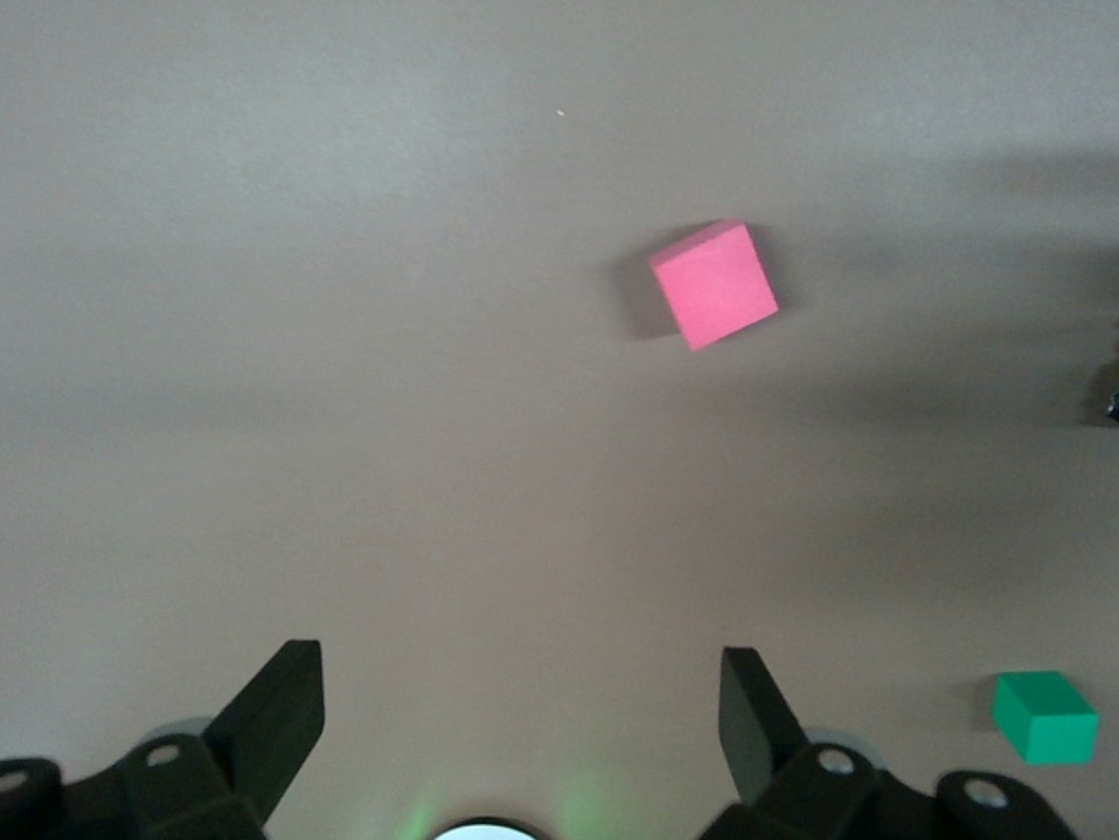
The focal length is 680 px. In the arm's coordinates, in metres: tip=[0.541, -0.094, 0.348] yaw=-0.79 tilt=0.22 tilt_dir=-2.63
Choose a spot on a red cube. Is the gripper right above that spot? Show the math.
Red cube: pixel (712, 284)
Going straight down, the gripper lands at: (579, 367)
Gap right in the picture ~ 0.086 m
Gap up in the picture ~ 0.065 m
Picture right, in the arm's axes = (cos(yaw), sin(yaw)) = (cos(-0.79), sin(-0.79)) = (0.704, -0.710)
Picture up, in the arm's axes = (-sin(yaw), cos(yaw)) = (0.710, 0.704)
Move = gap right * picture right + gap up * picture up = 0.086 * (0.704, -0.710) + 0.065 * (0.710, 0.704) = (0.107, -0.015) m
New position = tip + move = (0.541, -0.094) + (0.107, -0.015) = (0.648, -0.109) m
Length of the move = sqrt(0.107**2 + (-0.015)**2) = 0.108 m
Lined up (within 0.02 m)? 0.108 >= 0.02, so no
